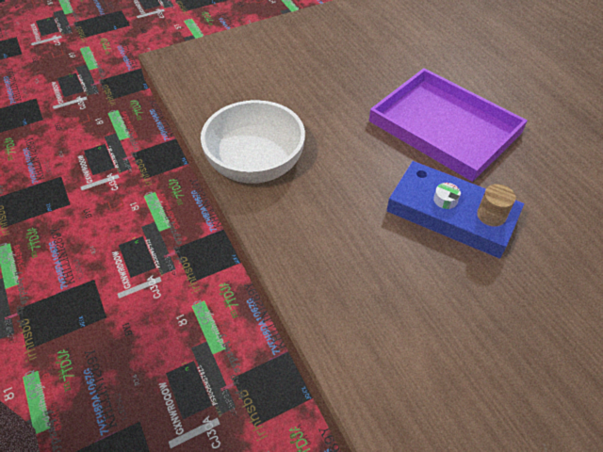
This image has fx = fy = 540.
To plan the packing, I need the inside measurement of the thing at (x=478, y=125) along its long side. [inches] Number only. 3.6
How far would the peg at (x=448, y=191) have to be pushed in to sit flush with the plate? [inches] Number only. 0.3
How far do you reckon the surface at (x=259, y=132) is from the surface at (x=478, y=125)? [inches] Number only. 6.7
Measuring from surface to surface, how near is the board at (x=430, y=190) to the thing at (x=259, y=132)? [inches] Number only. 2.8
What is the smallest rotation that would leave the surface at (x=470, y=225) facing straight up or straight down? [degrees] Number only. 1
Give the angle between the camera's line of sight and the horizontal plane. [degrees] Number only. 52
